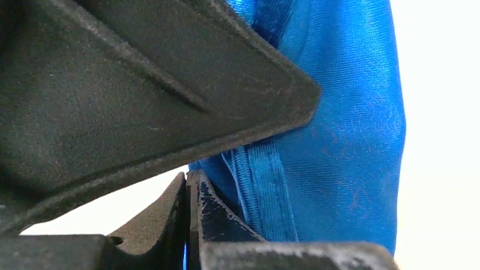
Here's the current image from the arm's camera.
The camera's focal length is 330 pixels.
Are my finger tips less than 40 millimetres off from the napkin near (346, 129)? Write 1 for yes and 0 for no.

0

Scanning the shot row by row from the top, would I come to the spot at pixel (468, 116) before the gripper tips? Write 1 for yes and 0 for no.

1

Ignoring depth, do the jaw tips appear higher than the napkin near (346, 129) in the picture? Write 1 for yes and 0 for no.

0

